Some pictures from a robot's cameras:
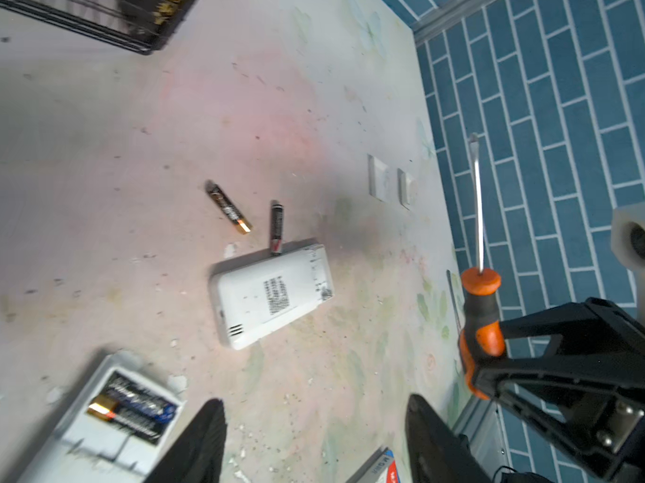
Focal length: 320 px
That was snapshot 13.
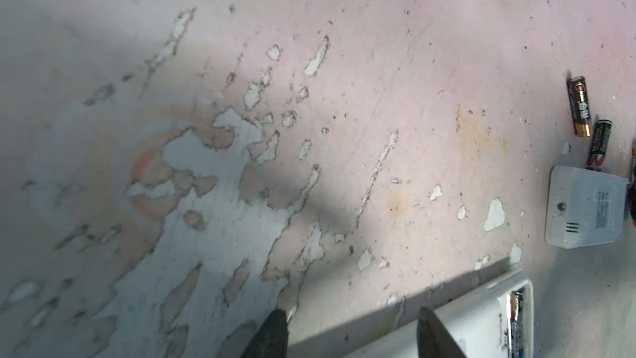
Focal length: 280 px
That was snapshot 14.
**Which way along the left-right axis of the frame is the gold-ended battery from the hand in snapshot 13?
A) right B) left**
B)

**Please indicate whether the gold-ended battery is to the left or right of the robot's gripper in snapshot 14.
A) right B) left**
A)

